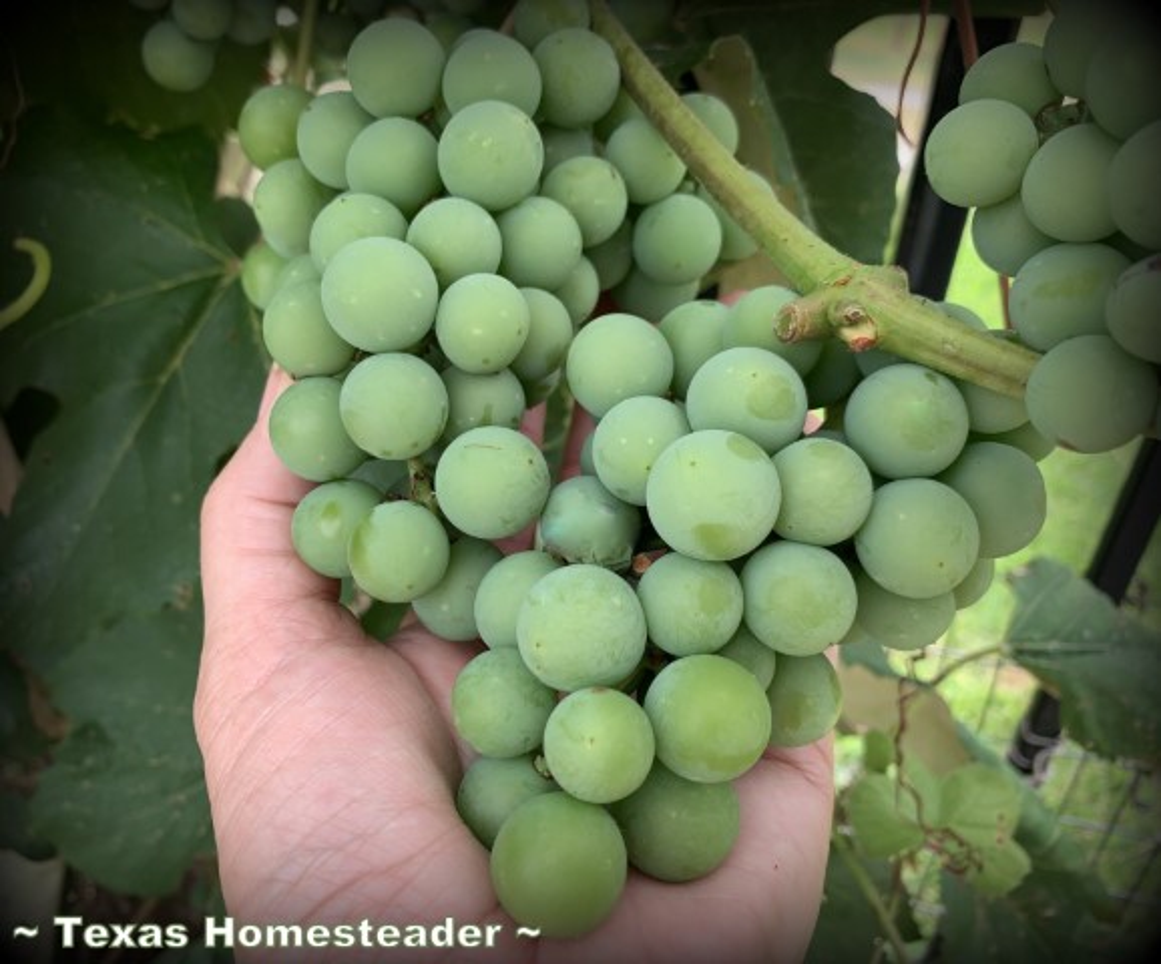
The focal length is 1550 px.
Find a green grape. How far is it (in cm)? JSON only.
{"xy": [559, 864], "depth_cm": 20.4}
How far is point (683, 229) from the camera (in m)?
0.262
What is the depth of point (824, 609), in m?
0.212
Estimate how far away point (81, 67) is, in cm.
29.9
